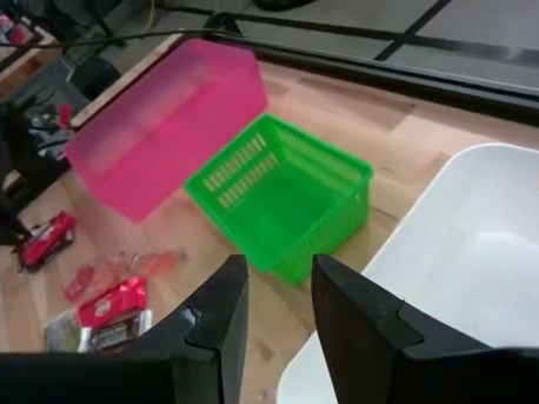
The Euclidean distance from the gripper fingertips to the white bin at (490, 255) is 209 mm.
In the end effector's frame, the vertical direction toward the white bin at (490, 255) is down.
